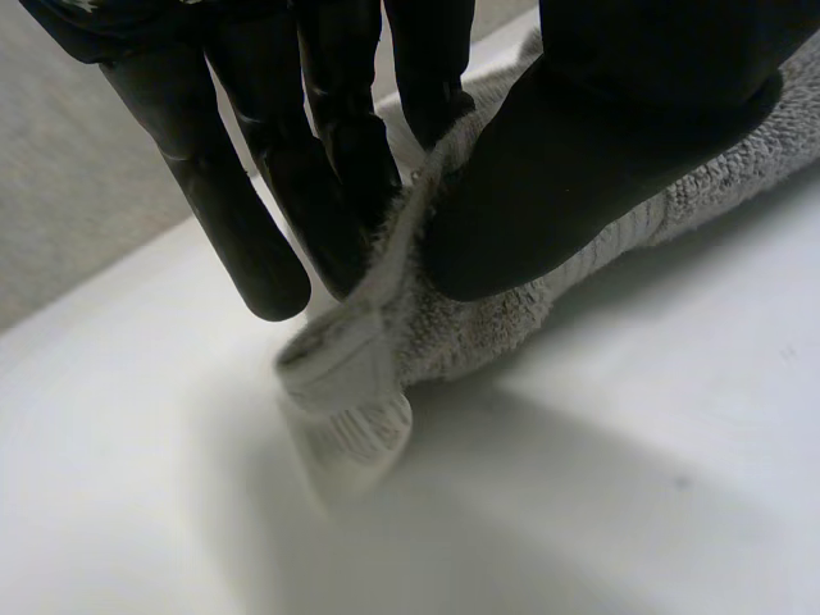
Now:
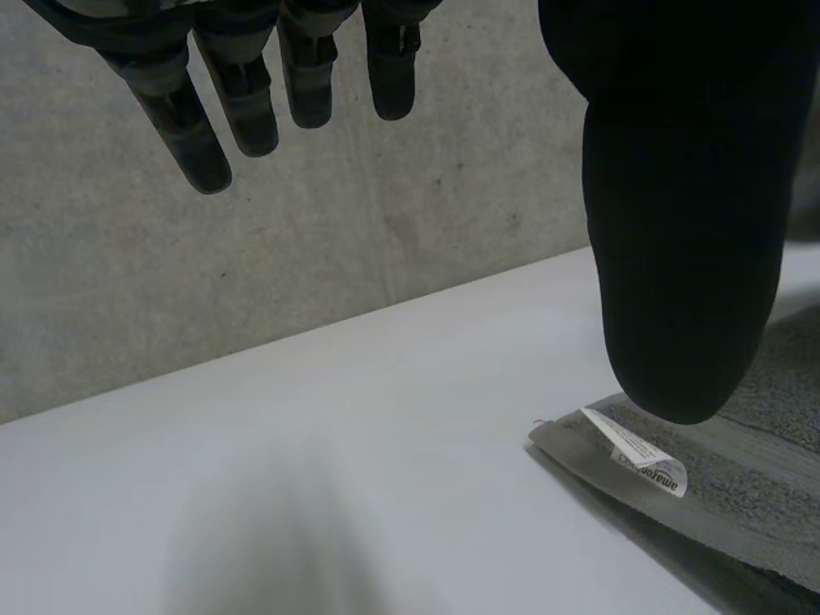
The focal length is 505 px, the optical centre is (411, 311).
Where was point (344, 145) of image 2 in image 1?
out of view
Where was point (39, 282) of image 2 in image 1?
out of view
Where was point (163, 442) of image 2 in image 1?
out of view
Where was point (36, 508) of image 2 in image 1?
out of view
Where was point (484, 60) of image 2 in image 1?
out of view
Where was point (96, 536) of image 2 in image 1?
out of view
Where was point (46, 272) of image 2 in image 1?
out of view
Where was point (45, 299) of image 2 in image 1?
out of view
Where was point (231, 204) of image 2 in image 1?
out of view
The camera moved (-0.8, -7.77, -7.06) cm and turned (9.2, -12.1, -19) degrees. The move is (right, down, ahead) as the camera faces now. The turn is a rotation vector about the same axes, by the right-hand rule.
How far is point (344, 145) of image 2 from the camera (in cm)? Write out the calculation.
In image 1: out of view, so can't triangulate
Estimated depth ≈ 64.1 cm
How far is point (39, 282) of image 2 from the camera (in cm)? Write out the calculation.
In image 1: out of view, so can't triangulate
Estimated depth ≈ 54.8 cm
